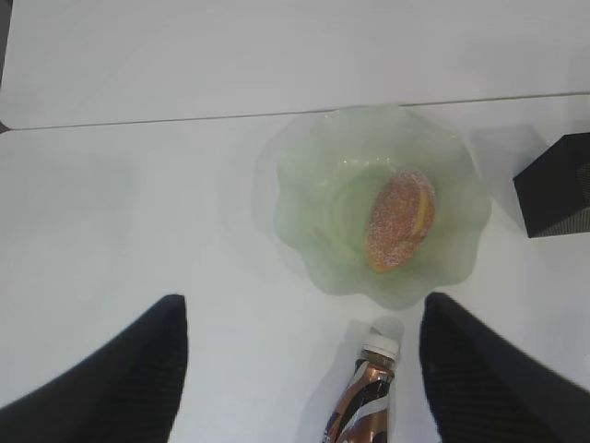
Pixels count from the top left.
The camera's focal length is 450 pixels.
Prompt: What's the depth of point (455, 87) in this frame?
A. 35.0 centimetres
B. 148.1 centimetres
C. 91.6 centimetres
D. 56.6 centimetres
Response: D

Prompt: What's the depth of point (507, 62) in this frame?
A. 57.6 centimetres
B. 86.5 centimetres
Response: A

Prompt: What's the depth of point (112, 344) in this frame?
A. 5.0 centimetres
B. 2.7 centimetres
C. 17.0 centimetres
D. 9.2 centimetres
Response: D

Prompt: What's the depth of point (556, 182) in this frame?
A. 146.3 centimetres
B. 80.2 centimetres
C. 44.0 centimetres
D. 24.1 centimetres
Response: C

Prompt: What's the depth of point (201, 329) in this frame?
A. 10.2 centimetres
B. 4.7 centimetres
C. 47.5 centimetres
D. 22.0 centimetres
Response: C

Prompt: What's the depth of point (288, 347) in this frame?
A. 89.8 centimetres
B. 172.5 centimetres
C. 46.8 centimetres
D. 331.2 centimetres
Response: C

